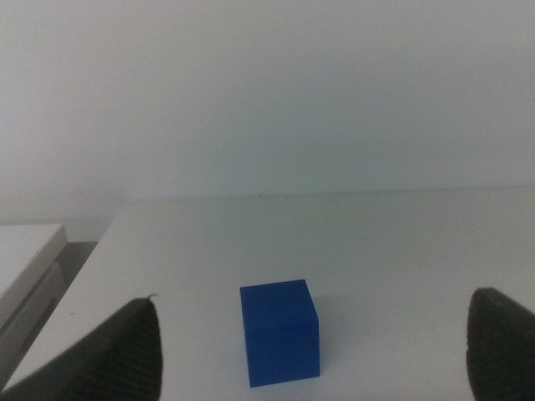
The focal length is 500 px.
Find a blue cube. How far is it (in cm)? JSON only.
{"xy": [281, 332], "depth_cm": 32.8}
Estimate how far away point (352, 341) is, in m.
0.392
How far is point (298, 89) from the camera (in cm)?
57.8
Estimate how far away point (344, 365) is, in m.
0.369
